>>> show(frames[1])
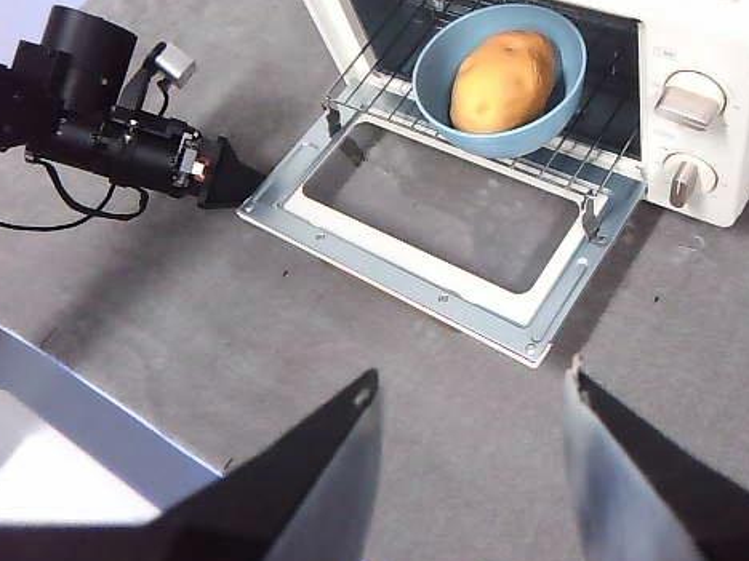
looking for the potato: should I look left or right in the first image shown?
Right
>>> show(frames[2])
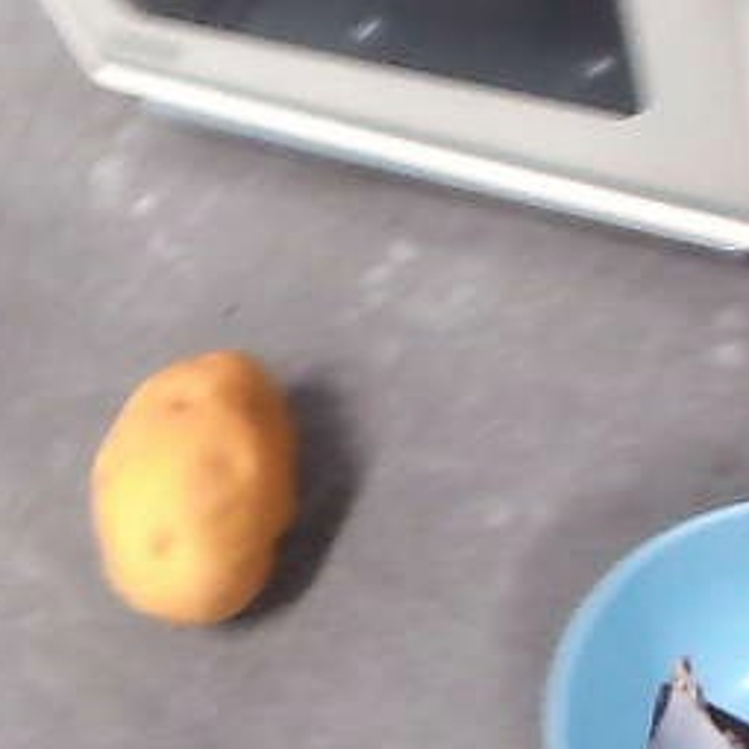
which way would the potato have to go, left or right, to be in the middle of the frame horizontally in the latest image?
Right
